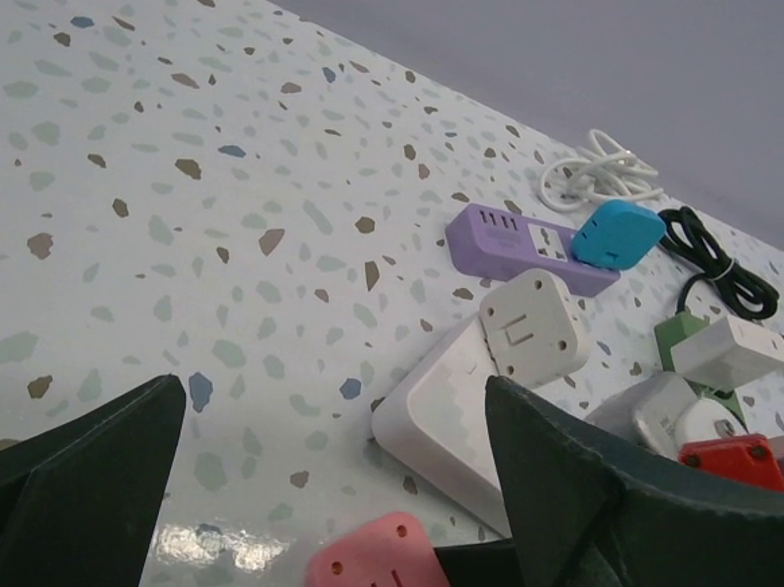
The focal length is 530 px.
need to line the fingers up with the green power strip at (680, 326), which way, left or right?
right
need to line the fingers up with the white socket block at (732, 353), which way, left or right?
right
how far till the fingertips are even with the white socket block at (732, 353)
about 14.5 cm
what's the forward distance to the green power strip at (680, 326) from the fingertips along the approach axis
about 21.0 cm
